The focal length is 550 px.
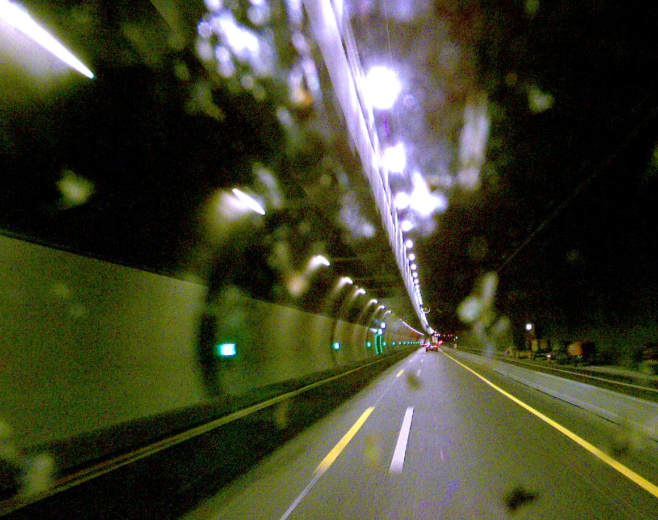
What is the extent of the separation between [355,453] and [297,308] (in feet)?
58.8

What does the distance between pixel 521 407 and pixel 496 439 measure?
4.32 metres

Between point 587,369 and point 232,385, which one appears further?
point 587,369

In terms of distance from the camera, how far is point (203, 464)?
7.17 meters

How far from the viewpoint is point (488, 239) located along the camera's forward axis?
1380 inches

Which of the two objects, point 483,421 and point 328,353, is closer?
point 483,421

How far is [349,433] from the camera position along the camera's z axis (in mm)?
8941

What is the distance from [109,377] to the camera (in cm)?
1104

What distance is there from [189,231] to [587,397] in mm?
9474

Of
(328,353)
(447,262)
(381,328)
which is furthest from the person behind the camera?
(381,328)

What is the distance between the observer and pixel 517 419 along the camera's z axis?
9.67m

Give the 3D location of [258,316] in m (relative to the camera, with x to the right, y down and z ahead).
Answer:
(-2.33, 2.01, 20.04)

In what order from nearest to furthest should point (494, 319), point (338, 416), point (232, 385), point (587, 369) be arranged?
point (338, 416), point (232, 385), point (587, 369), point (494, 319)

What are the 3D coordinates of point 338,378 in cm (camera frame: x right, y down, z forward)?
(54, 505, 2363)

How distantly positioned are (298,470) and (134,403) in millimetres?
6110

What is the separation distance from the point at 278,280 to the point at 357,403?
8056 millimetres

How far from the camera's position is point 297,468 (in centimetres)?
656

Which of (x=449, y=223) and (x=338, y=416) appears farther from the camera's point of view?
(x=449, y=223)

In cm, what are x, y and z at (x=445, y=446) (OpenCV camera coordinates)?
(171, 265, 756)

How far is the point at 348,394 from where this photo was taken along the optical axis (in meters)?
16.0

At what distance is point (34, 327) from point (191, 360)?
5.60 m

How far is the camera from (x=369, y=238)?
19.5m

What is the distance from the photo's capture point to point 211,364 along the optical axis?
1584cm
